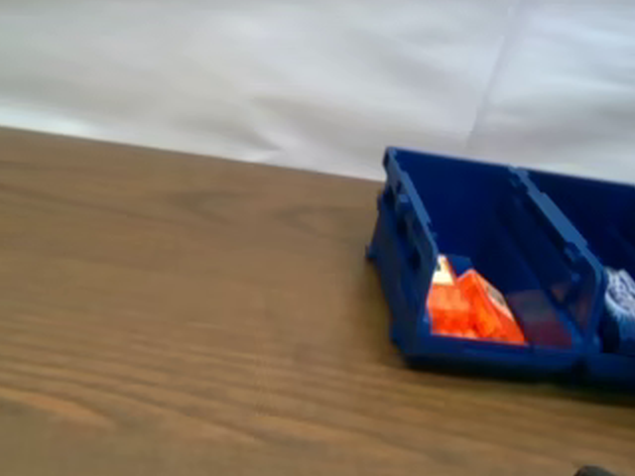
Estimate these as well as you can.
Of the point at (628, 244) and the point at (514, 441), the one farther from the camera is the point at (628, 244).
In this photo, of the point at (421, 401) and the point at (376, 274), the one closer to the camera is the point at (421, 401).
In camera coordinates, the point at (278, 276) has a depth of 45 centimeters.
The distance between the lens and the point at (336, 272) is 47 centimeters.
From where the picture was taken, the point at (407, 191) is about 42 centimeters away.
